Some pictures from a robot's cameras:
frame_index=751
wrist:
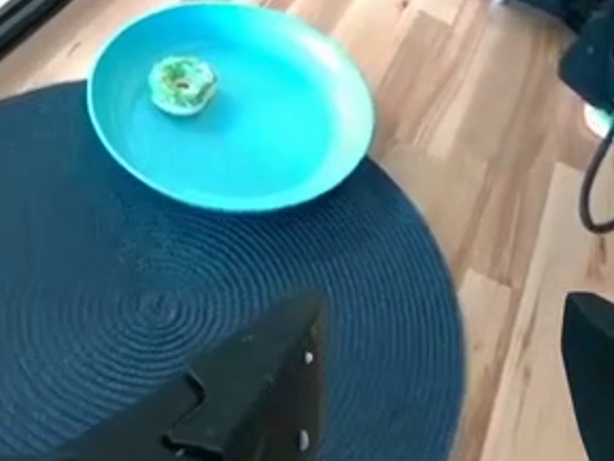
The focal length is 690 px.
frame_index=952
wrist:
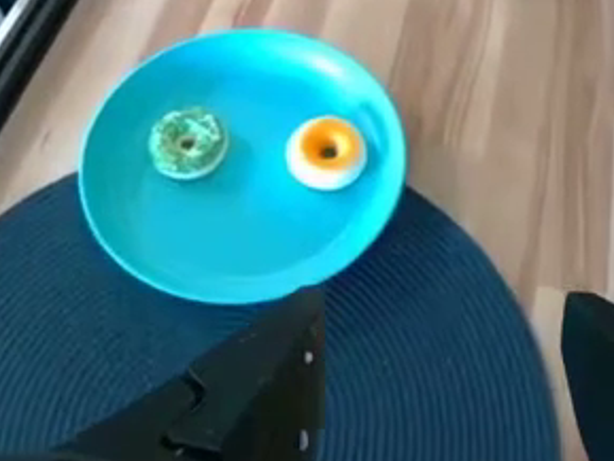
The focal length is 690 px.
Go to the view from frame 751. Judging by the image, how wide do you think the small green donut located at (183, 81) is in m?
0.048 metres

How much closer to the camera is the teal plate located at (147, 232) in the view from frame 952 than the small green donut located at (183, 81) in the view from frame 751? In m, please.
0.080 metres

